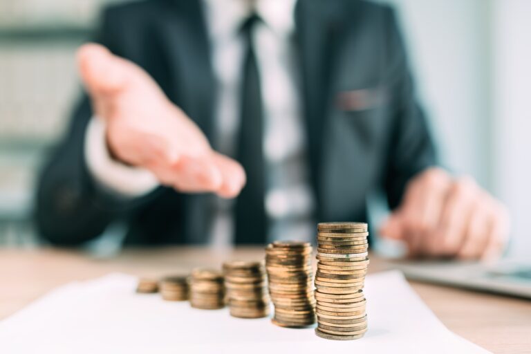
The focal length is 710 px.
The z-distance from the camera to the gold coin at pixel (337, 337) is 40.6 centimeters.
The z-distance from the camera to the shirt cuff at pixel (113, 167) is 63.2 centimeters.
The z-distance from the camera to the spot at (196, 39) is 82.0 centimeters.
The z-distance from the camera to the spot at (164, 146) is 52.0 centimeters.
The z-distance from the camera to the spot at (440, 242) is 59.9 centimeters.
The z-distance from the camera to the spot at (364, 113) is 83.5 centimeters.
